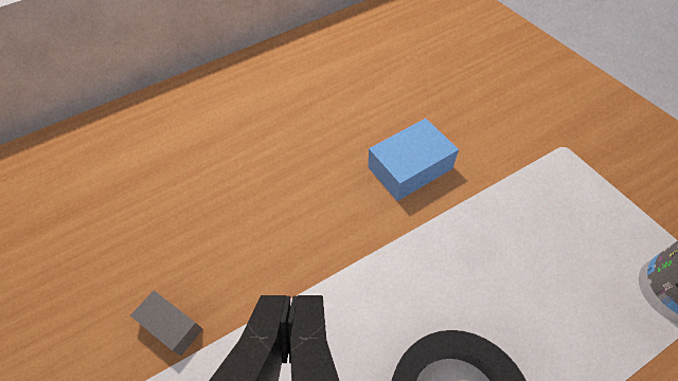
**Question:** Which is nearer to the fingers' tips: the block at pixel (x=411, y=159) or the spot at pixel (x=76, y=269)?
**Answer:** the block at pixel (x=411, y=159)

**Question:** Left or right: which way must the jaws travel to line up with the block at pixel (x=166, y=323)?
**Answer:** left

**Question:** Is the spot at pixel (x=5, y=326) further left than the gripper is? Return a boolean.
**Answer:** true

**Question:** What's the approach-axis offset to the block at pixel (x=166, y=323) from the fingertips (metres)?
**Answer:** approx. 0.191 m

**Question:** How much up or down, in end-effector terms, separates the jaws' aim from the block at pixel (x=166, y=323) (metres)?
**Answer:** down: 0.142 m

